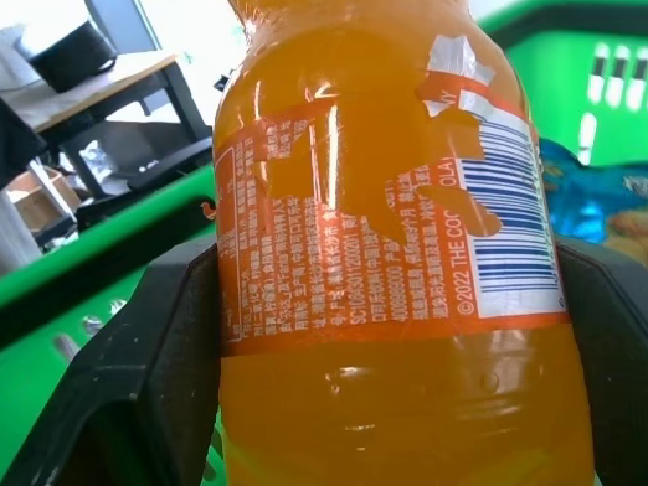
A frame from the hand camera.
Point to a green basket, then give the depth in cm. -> 643,37, 26cm
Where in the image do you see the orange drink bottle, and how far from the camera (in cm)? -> 381,174, 7cm
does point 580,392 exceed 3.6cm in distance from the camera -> Yes
